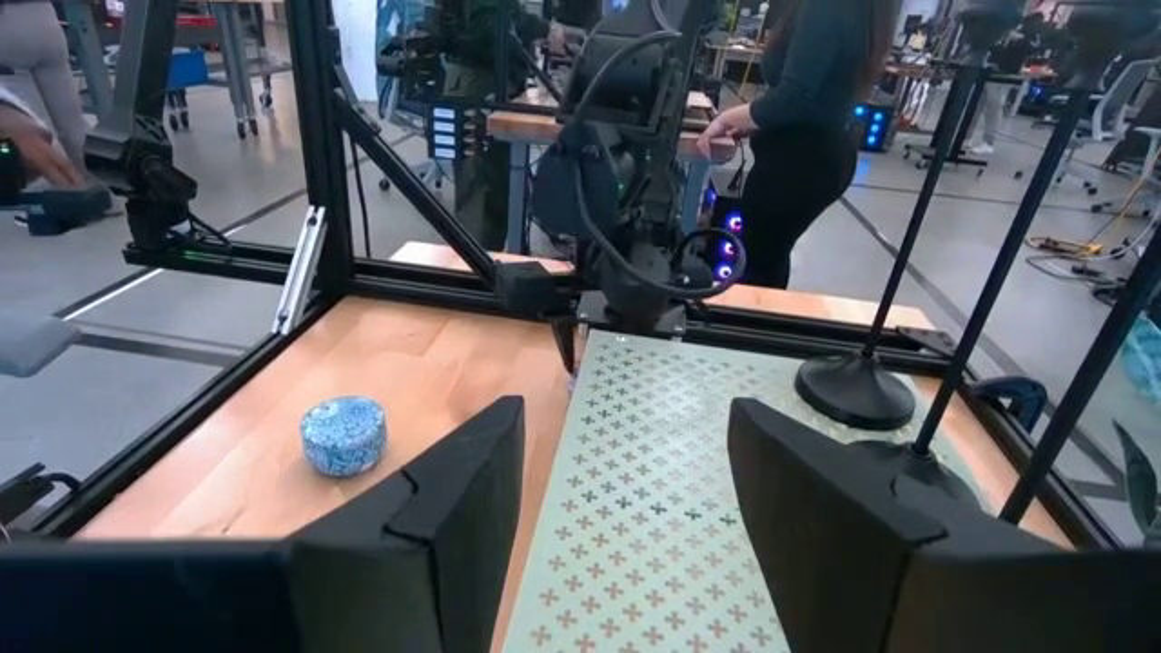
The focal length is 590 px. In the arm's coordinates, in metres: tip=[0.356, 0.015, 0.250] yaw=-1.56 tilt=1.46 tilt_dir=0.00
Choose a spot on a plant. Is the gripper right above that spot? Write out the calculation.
Plant: pixel (1138, 468)
Where the gripper would land: below the image
Error right in the image: about 0.259 m
Error up in the image: about 0.124 m
Image right, in the arm's axes = (cos(yaw), sin(yaw)) = (cos(-1.56), sin(-1.56)) = (0.011, -1.000)
Image up, in the arm's axes = (-sin(yaw), cos(yaw)) = (1.000, 0.011)
Move = error right * image right + error up * image up = 0.259 * (0.011, -1.000) + 0.124 * (1.000, 0.011) = (0.127, -0.258) m
Goal = tip + move = (0.356, 0.015) + (0.127, -0.258) = (0.483, -0.243) m
Distance to move = sqrt(0.127^2 + (-0.258)^2) = 0.288 m
Lined up (within 0.02 m)? 0.288 >= 0.02, so no
